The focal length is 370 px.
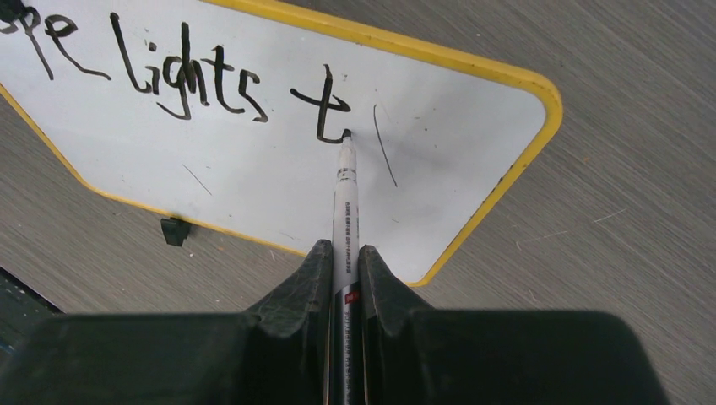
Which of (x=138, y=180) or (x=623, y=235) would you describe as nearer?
(x=138, y=180)

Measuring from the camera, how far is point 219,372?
3.2 centimetres

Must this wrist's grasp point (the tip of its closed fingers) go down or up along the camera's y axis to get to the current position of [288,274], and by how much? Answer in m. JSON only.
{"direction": "down", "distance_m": 0.045}

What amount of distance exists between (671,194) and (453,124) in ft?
0.892

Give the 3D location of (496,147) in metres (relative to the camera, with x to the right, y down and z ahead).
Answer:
(0.068, -0.029, 0.174)

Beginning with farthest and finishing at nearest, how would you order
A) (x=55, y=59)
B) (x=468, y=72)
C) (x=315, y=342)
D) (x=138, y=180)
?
(x=138, y=180)
(x=55, y=59)
(x=468, y=72)
(x=315, y=342)

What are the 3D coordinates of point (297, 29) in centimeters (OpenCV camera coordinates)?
(-2.3, -7.4, 15.1)

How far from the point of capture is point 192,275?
0.344 meters

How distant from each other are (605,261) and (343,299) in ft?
1.024

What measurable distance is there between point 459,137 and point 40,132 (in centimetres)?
28.9

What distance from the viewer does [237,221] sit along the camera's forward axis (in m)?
0.294

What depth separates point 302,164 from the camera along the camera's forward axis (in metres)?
0.221

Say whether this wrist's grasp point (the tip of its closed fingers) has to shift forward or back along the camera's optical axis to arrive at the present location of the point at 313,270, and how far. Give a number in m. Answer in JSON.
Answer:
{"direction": "back", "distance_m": 0.040}

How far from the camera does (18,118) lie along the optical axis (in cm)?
33.2

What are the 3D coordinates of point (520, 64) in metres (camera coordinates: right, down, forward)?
(0.140, -0.120, 0.305)

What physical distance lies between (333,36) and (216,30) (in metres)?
0.054

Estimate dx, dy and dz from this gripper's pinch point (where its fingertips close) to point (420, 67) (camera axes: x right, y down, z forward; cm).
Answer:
(3.1, -7.6, 0.2)

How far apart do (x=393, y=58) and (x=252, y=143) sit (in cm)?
10.3

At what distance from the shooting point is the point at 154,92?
202 millimetres

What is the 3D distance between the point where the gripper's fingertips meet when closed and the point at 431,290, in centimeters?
20.9

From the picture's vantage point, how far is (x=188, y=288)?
0.346 m

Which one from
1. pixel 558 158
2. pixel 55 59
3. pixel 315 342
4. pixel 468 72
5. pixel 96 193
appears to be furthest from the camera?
pixel 96 193

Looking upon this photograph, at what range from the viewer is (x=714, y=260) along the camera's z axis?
1.047ft

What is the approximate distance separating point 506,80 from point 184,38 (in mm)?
144

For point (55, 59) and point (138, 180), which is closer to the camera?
point (55, 59)

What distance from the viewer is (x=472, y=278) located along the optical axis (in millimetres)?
332
